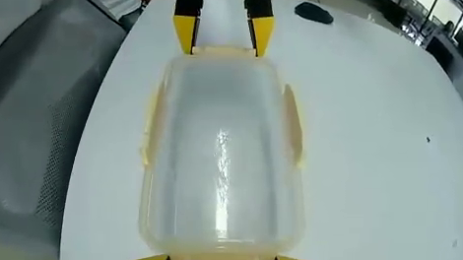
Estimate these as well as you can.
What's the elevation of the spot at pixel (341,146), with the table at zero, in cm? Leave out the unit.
0
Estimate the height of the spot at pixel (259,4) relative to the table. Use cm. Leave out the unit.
13
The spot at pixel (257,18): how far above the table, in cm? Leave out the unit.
12
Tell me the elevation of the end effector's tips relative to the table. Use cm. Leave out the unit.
7
